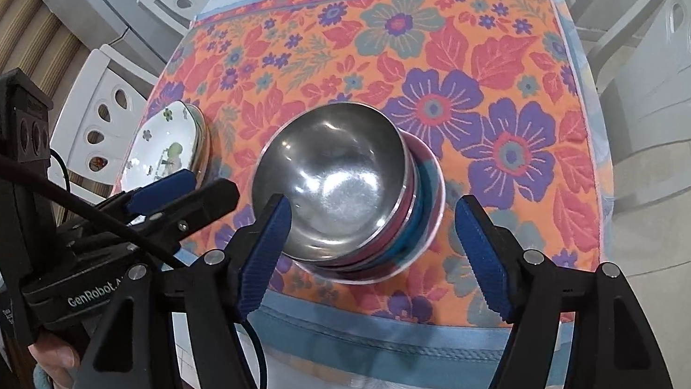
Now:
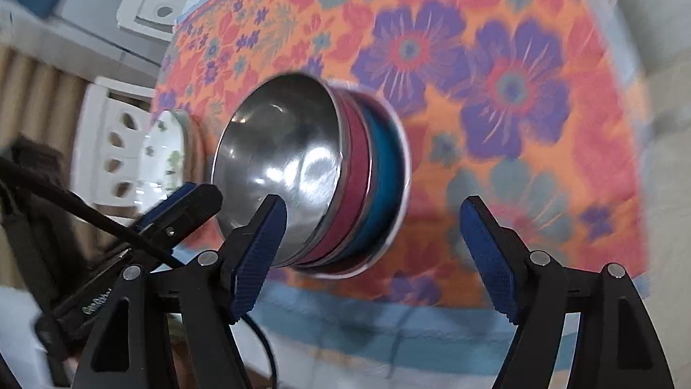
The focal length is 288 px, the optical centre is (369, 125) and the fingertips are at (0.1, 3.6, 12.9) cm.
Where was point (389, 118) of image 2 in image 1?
[431, 159]
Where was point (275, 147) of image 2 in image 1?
[325, 163]
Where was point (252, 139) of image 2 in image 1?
[302, 153]
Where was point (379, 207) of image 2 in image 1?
[405, 233]
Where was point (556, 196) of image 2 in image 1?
[535, 241]
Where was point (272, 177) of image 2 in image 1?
[317, 189]
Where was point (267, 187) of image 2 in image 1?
[306, 196]
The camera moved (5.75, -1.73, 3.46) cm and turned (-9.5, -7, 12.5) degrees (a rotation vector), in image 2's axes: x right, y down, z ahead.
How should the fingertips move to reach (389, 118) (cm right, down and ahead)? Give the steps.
In image 1: (431, 159)
Lens distortion: small
Without the rotation = (431, 159) rotated by (9.5, 7, -12.5) degrees = (470, 93)
Disparity in x = 470 - 389 = 81 px
Pixels from centre = 470 - 369 = 101 px
Depth = (focal length * move right - pixels from centre * move ahead) / disparity = (288 * 5.75 - 101 * 3.46) / 81 = (1656 - 349.46) / 81 = 1306.54 / 81 = 16.1 cm
Right of the camera = (x - centre x) * depth / focal length = (389 - 369) * 16.1 / 288 = 1.1 cm
Down from the camera = (y - centre y) * depth / focal length = (118 - 125) * 16.1 / 288 = -0.4 cm
Offset = (right, down, depth) - fingertips = (1.1, -0.4, 16.1) - (0.1, 3.6, 12.9) = (1.0, -4.0, 3.2) cm
Would the fingertips close on that exact spot? no
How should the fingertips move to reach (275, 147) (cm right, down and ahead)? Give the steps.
In image 1: (325, 163)
Lens distortion: small
Without the rotation = (325, 163) rotated by (9.5, 7, -12.5) degrees = (364, 120)
Disparity in x = 364 - 275 = 89 px
Pixels from centre = 364 - 369 = -5 px
Depth = (focal length * move right - pixels from centre * move ahead) / disparity = (288 * 5.75 - (-5) * 3.46) / 89 = (1656 - (-17.3)) / 89 = 1673.3 / 89 = 18.8 cm
Right of the camera: about -6.4 cm
Down from the camera: about 1.5 cm
Offset = (right, down, depth) - fingertips = (-6.4, 1.5, 18.8) - (0.1, 3.6, 12.9) = (-6.5, -2.1, 5.9) cm
Would the fingertips close on that exact spot? no
